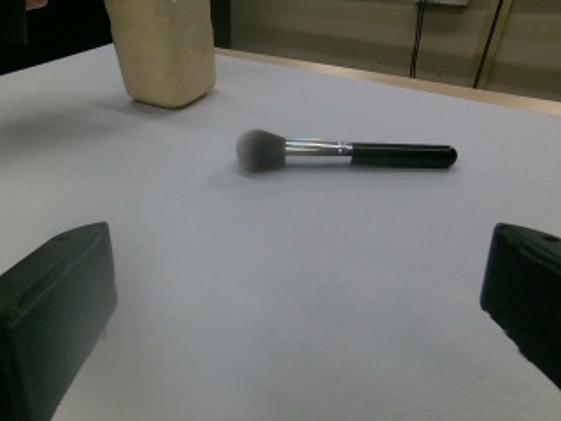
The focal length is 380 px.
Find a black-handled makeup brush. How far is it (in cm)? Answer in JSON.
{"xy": [263, 148], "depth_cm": 28.2}
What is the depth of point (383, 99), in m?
0.402
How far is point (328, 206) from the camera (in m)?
0.255
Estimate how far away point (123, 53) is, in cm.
37.7
